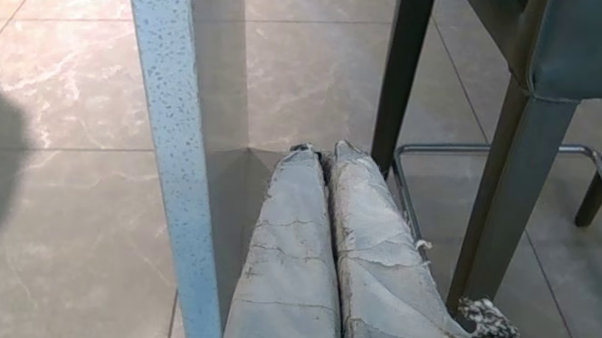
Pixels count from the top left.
By my estimate, the end leg located at (164, 92) is 43.4cm from the camera.
Relative to the camera, the spot at pixel (75, 99) is deeper than the spot at pixel (422, 148) by 33.1cm.
The camera is separated from the spot at pixel (56, 214) by 104.3cm.
The z-distance from the camera to the spot at pixel (71, 89) is 136.9cm.
The spot at pixel (208, 179) has a depth from the camera of 49.5cm.
Going straight from the spot at pixel (75, 99) to the end leg located at (164, 92) covers 99.9cm.
